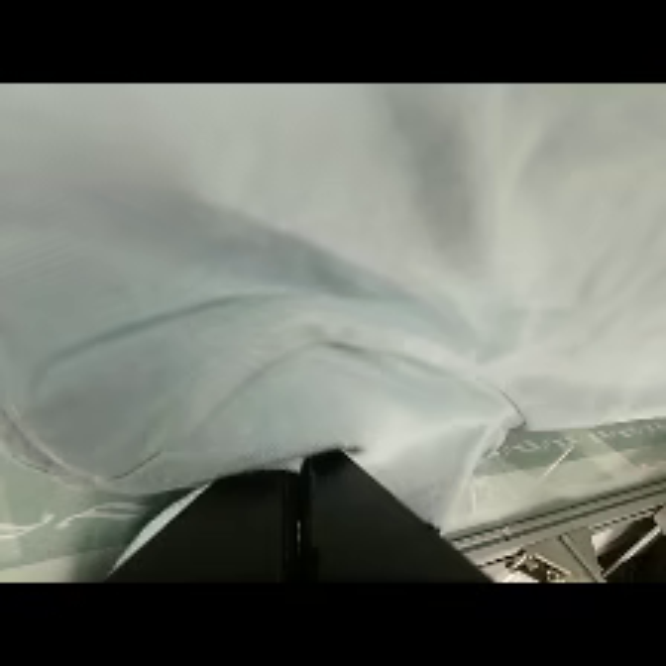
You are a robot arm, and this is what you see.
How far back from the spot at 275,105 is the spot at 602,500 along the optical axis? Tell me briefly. The spot at 602,500 sits 13.5 in further back.
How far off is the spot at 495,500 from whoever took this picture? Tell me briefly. Approximately 14.4 in.
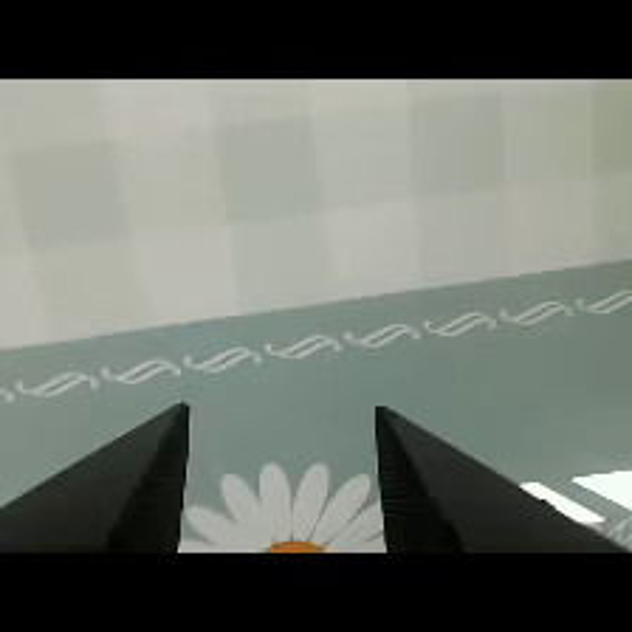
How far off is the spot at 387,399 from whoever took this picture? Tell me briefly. Approximately 11.9 in.
